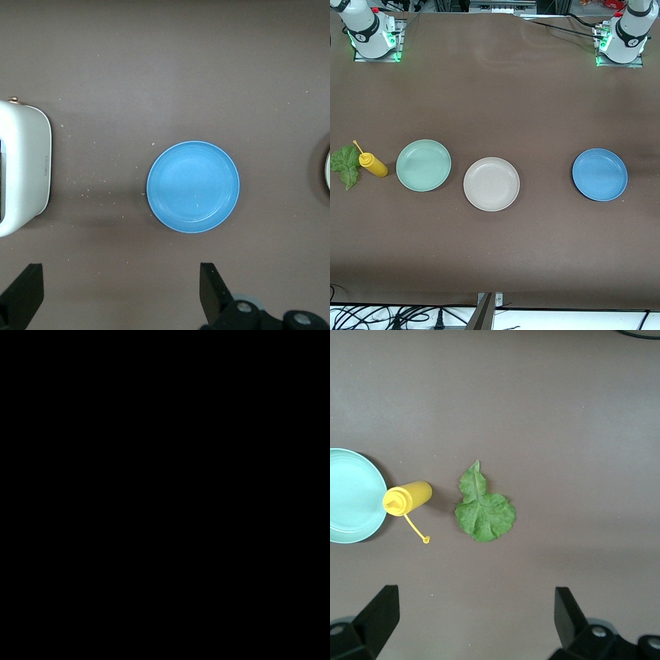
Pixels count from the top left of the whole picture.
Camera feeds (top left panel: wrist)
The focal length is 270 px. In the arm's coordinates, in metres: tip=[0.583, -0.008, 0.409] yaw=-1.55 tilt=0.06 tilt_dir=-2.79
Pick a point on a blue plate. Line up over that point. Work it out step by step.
Blue plate: pixel (192, 186)
Spot straight below the gripper: (130, 169)
Gap right in the image ≈ 0.132 m
Gap up in the image ≈ -0.041 m
Image right, in the arm's axes = (cos(yaw), sin(yaw)) = (cos(-1.55), sin(-1.55)) = (0.021, -1.000)
Image up, in the arm's axes = (-sin(yaw), cos(yaw)) = (1.000, 0.021)
Move = gap right * image right + gap up * image up = 0.132 * (0.021, -1.000) + (-0.041) * (1.000, 0.021) = (-0.038, -0.133) m
Goal = tip + move = (0.583, -0.008) + (-0.038, -0.133) = (0.545, -0.141) m
Distance to move = sqrt((-0.038)^2 + (-0.133)^2) = 0.138 m
Lined up to begin with (within 0.02 m)? 0.138 >= 0.02, so no
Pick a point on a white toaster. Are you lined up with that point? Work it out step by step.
White toaster: pixel (21, 166)
Spot straight below the gripper: (130, 169)
Gap right in the image ≈ -0.169 m
Gap up in the image ≈ 0.033 m
Image right, in the arm's axes = (cos(yaw), sin(yaw)) = (cos(-1.55), sin(-1.55)) = (0.021, -1.000)
Image up, in the arm's axes = (-sin(yaw), cos(yaw)) = (1.000, 0.021)
Move = gap right * image right + gap up * image up = -0.169 * (0.021, -1.000) + 0.033 * (1.000, 0.021) = (0.029, 0.170) m
Goal = tip + move = (0.583, -0.008) + (0.029, 0.170) = (0.612, 0.162) m
Distance to move = sqrt(0.029^2 + 0.170^2) = 0.172 m
Lined up (within 0.02 m)? 0.172 >= 0.02, so no
